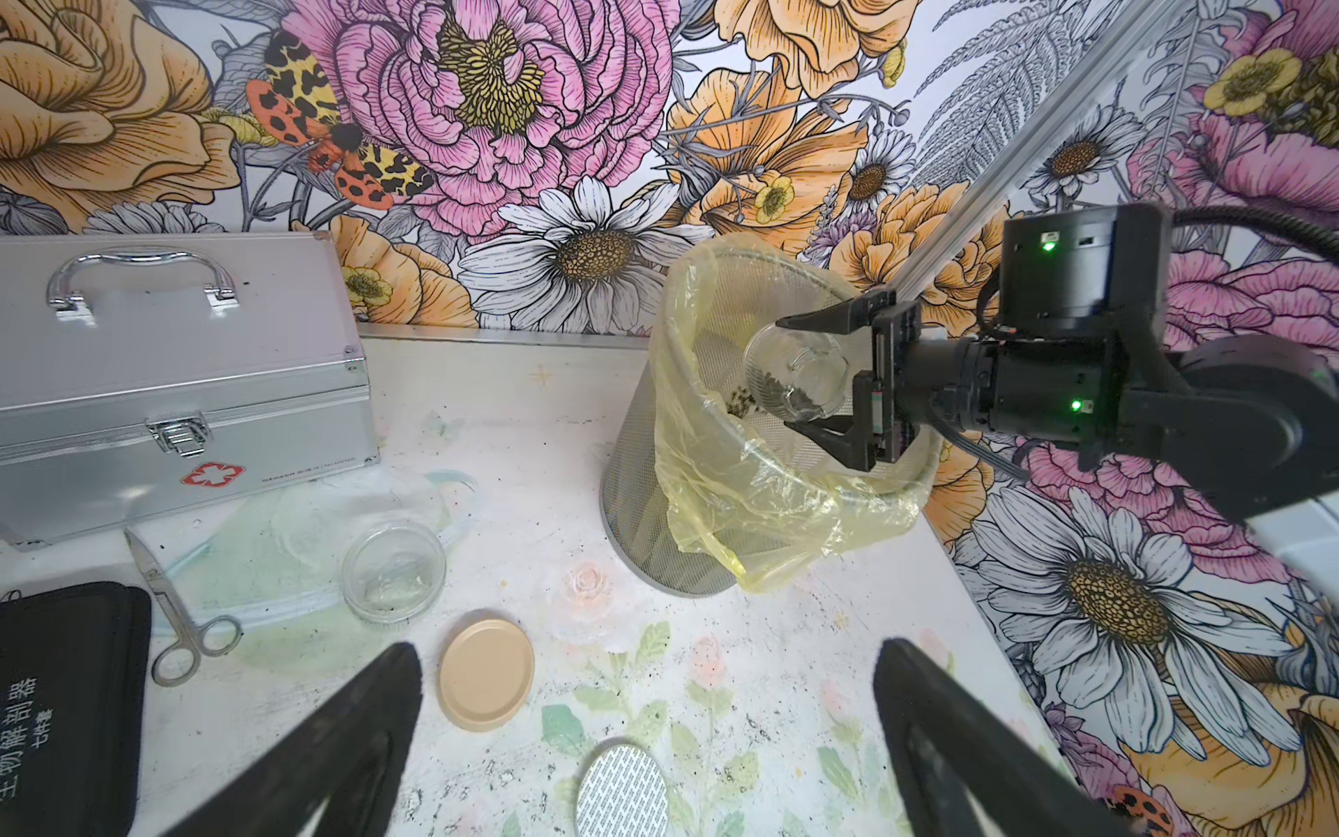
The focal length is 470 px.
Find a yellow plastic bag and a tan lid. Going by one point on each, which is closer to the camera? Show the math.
Yellow plastic bag: pixel (769, 507), depth ≈ 32.2 cm
Tan lid: pixel (485, 678), depth ≈ 41.2 cm
Compare the depths: 32.2 < 41.2
Closer: yellow plastic bag
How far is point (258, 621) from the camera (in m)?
0.388
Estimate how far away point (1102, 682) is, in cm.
61.7
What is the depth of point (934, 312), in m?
0.823
